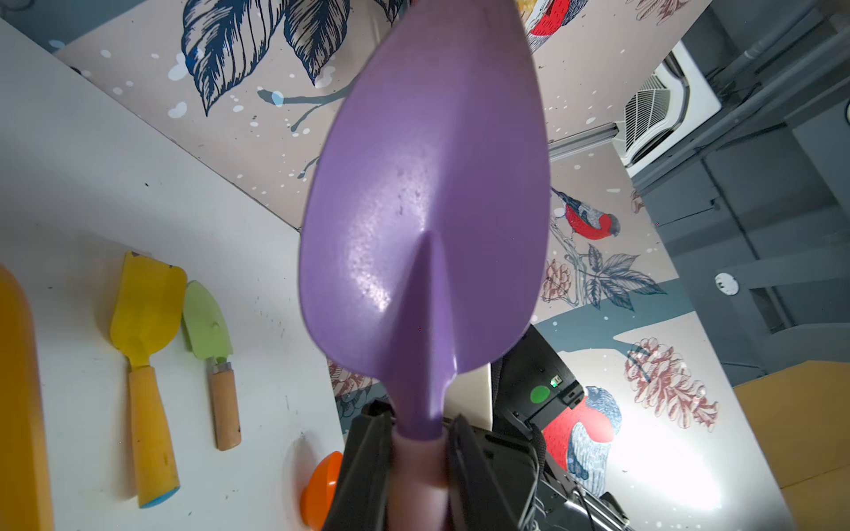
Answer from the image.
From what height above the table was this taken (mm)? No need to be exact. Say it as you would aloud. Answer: Two hundred sixty-nine millimetres.
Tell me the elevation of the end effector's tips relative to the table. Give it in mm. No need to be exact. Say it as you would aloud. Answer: Two hundred fifty-six millimetres.
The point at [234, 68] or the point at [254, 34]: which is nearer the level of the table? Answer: The point at [234, 68].
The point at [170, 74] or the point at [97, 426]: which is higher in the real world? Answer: The point at [170, 74].
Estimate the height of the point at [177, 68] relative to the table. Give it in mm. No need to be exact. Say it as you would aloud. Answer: Fifty-nine millimetres.
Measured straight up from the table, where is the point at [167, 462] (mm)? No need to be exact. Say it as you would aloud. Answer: Thirty millimetres.
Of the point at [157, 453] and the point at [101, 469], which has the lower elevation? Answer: The point at [101, 469].
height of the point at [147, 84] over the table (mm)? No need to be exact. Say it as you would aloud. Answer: Eighteen millimetres.
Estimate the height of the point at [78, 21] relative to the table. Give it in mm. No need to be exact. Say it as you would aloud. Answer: Twenty-one millimetres.
